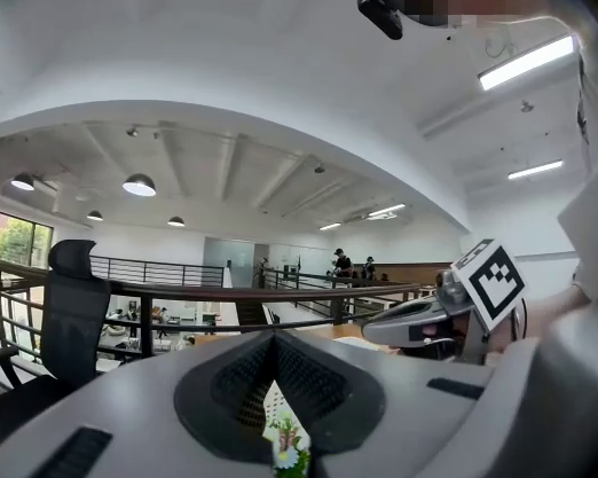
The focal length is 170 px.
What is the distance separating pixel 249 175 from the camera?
484.3 cm

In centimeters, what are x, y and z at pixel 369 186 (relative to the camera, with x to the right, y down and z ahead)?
(200.4, -148.2, 473.1)

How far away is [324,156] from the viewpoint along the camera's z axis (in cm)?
155.6

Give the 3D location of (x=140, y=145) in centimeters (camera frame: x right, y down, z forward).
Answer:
(-352.5, -225.4, 269.2)

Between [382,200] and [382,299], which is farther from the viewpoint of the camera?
[382,200]

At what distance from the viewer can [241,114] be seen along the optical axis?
103.7cm

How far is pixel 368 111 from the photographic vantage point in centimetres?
187.2

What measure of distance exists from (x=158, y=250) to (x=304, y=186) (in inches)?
223.27

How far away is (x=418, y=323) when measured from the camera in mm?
189

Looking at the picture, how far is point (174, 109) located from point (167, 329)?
1.460 m

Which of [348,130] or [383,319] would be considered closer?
[383,319]

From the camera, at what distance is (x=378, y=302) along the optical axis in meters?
2.605

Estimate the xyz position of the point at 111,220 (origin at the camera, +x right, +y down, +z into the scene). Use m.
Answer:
(-6.763, -0.782, 4.126)

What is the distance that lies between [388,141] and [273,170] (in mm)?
3297

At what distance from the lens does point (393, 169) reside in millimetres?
1841

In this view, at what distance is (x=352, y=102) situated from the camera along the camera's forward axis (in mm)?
1742

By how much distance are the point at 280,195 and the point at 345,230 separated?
320.7cm

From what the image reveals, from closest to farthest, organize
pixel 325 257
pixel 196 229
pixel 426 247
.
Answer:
pixel 426 247 < pixel 196 229 < pixel 325 257

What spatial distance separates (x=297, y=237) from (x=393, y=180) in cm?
542.3

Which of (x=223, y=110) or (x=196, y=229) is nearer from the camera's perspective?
(x=223, y=110)

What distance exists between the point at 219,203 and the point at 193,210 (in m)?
1.062

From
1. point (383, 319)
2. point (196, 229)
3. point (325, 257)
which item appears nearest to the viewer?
point (383, 319)

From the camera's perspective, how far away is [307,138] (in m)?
1.319
